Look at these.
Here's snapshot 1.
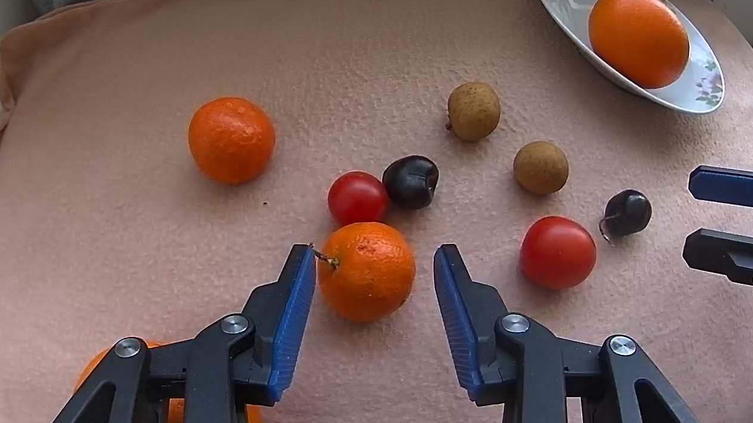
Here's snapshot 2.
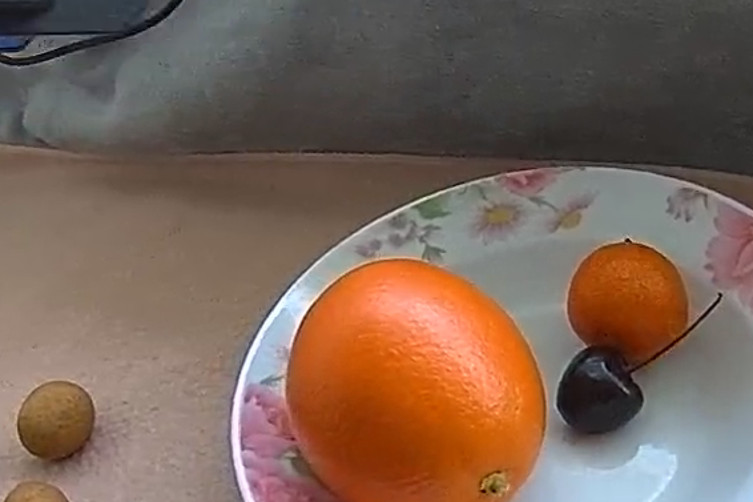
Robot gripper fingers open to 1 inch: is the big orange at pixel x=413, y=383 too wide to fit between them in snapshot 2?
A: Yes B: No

A

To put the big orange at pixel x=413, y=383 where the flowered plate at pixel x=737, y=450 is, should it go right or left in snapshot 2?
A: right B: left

A

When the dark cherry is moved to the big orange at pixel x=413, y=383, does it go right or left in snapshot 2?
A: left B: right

A

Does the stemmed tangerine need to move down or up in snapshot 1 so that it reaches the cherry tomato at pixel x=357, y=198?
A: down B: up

B

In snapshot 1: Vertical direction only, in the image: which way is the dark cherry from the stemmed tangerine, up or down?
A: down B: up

B

